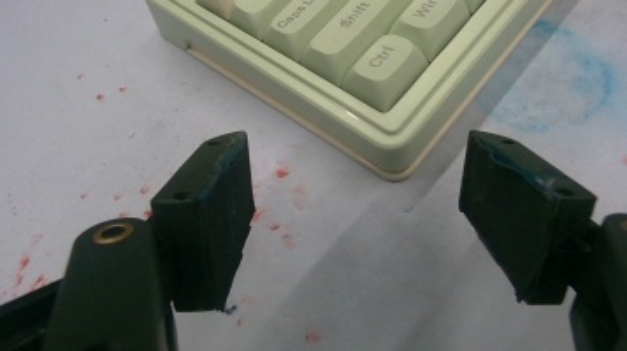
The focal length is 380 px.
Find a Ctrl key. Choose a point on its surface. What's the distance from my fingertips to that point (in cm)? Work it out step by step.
Where the fingertips would meet: at (354, 168), depth ~ 10.8 cm
Ctrl key: at (385, 72), depth ~ 11.3 cm
Forward = object depth - fingertip depth = 11.3 - 10.8 = 0.5 cm
Right of the fingertips ~ 0.9 cm
Down from the fingertips ~ -2.9 cm
Distance = sqrt(forward**2 + right**2 + down**2) = sqrt(0.5**2 + 0.9**2 + (-2.9)**2) = 3.1 cm
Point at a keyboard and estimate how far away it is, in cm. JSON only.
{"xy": [369, 51], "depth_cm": 11.9}
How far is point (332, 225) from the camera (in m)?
0.128
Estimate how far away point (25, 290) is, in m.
0.144
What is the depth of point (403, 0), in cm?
12.6
